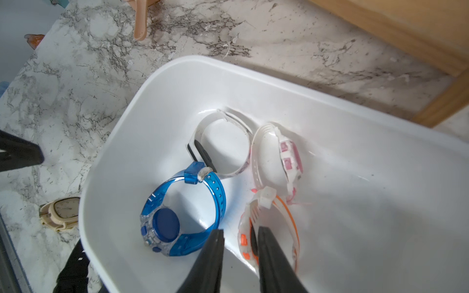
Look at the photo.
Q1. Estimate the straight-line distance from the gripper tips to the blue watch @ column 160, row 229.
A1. Around 8.2 centimeters to the blue watch.

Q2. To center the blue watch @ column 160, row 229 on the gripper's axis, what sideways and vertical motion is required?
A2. The gripper should go 6.6 centimeters left and 3.6 centimeters down.

